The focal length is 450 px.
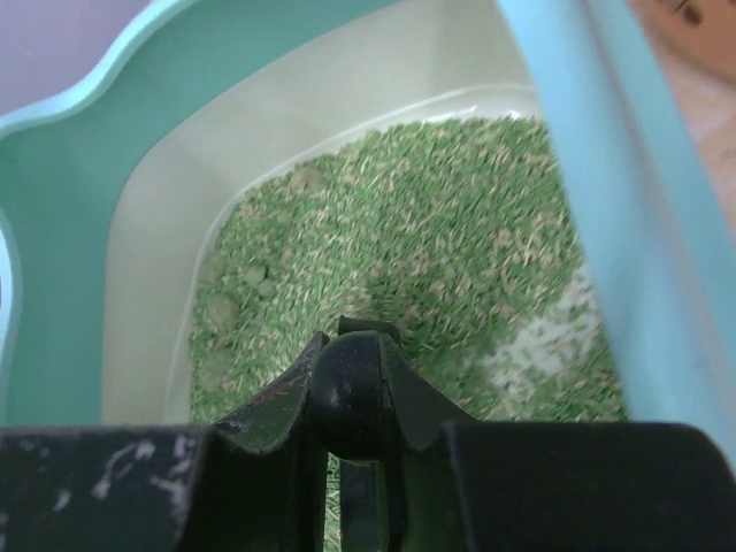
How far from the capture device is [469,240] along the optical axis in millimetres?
252

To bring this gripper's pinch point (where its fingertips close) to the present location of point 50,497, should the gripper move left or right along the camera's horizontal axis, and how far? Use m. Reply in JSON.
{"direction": "left", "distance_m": 0.018}

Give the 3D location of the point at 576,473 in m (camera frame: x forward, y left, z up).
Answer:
(0.032, -0.015, -0.014)

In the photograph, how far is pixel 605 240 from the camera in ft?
0.31

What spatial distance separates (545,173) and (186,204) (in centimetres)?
24.3

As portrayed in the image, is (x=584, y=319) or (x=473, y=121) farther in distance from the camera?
(x=473, y=121)

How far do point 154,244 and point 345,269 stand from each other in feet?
0.47

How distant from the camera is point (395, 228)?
0.27 m

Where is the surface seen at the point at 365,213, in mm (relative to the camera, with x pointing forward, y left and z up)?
(288, 2, 42)

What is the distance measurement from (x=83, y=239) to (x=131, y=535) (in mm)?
294

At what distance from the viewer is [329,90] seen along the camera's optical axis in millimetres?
272

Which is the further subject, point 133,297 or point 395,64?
point 133,297

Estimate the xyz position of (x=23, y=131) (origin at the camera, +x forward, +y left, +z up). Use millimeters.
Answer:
(215, 166, 72)

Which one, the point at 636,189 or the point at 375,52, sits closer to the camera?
the point at 636,189

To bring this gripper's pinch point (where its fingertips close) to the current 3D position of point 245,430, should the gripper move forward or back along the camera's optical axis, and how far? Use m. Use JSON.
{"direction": "back", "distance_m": 0.076}

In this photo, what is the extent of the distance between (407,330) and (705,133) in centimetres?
18.4

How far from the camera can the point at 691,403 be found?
0.282 feet

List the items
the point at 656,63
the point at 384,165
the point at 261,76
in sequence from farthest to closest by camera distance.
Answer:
the point at 384,165 > the point at 261,76 > the point at 656,63

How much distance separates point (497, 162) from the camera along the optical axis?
0.26 meters

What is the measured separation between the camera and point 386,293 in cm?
27.0

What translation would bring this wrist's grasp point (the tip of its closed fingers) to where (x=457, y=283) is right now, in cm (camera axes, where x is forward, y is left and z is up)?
(10.6, -5.4, 1.8)

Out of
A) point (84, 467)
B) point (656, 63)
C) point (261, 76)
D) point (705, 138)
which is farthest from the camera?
point (261, 76)

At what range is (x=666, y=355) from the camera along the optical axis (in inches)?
3.44

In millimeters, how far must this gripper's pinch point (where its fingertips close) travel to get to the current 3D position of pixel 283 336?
157

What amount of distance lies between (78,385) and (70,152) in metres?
0.13

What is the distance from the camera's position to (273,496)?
0.05m

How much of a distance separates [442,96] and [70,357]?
0.27m
